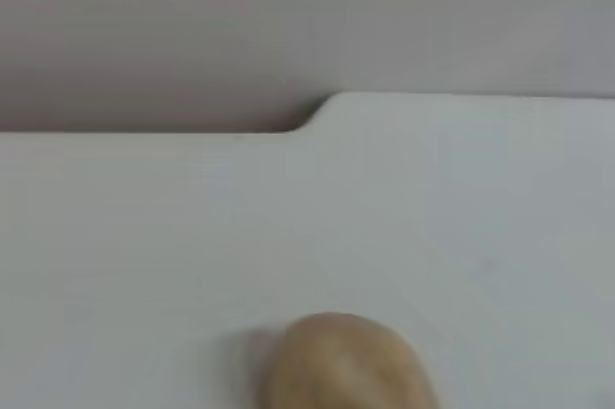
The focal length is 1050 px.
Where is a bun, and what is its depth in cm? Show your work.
Location: (349, 397)
Edge pixels: (264, 401), (435, 401)
Span in the image = 435 - 264 = 171 px
Physical span ≈ 6.0 cm
Depth = focal length * physical span / span in the image = 1050 * 6.0 / 171 = 36.8 cm
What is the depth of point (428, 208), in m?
0.497
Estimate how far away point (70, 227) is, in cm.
37.4
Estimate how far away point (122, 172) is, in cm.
40.3
